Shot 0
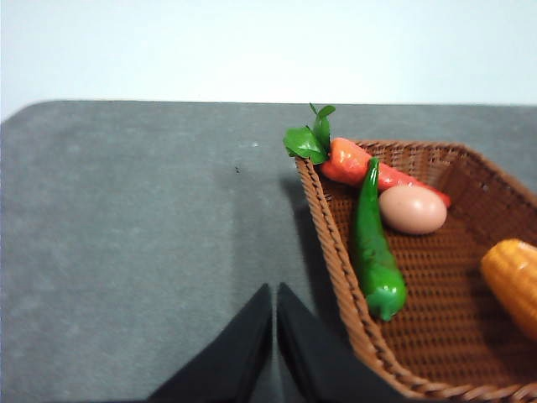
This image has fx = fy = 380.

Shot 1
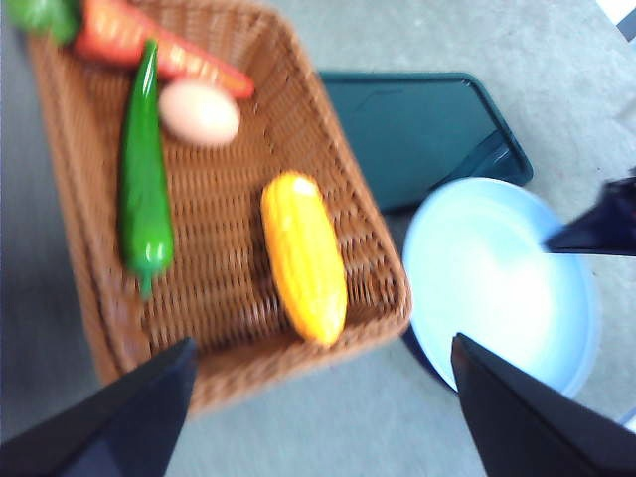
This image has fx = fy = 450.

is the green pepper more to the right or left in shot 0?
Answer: right
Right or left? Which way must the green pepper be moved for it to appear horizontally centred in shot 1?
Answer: right
